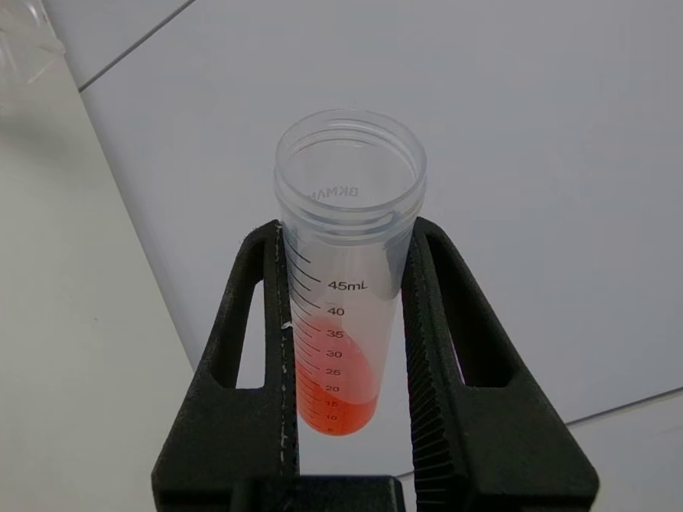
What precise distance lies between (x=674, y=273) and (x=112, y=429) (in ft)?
1.14

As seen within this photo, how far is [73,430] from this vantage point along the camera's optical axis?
0.880ft

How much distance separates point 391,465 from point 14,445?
241mm

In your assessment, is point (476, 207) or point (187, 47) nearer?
point (476, 207)

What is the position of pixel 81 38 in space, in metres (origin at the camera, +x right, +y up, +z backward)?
(-0.229, 0.192, -0.419)

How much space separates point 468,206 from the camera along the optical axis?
335 mm

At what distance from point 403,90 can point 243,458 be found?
311 mm

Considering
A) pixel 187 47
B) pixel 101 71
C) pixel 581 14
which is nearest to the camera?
pixel 581 14

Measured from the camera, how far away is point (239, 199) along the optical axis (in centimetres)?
38.3

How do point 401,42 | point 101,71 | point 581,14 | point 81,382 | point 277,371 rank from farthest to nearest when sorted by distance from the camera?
point 101,71
point 401,42
point 581,14
point 81,382
point 277,371

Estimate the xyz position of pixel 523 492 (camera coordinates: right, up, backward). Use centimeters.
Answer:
(2.4, -3.1, -6.7)

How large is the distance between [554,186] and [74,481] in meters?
0.33

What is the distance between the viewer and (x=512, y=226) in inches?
12.92

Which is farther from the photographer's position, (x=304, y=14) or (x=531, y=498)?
(x=304, y=14)

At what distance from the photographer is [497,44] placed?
0.33m

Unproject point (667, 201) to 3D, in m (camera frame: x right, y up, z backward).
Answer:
(0.189, 0.032, -0.303)

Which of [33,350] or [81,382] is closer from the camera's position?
[33,350]

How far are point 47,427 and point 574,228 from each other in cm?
32.7

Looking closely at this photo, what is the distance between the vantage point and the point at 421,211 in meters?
0.34

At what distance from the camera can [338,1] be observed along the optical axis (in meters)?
0.35

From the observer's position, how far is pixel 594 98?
311mm

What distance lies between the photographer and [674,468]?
1.018ft

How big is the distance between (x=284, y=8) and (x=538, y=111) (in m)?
0.19
